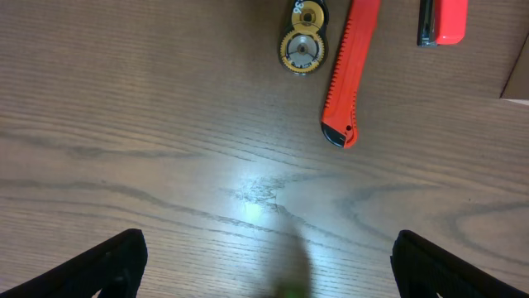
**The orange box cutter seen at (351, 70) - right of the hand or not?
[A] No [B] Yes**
B

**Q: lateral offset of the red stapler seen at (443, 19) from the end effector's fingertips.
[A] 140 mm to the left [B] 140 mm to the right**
B

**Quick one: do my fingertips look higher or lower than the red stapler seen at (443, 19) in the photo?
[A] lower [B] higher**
A

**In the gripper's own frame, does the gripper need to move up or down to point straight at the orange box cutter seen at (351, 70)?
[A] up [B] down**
A

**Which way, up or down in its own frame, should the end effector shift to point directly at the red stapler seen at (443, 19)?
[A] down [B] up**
B

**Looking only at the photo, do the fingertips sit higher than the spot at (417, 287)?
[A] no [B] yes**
B

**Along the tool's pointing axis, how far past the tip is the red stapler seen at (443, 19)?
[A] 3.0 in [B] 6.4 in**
B

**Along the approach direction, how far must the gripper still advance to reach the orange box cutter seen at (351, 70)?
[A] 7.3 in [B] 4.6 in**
A

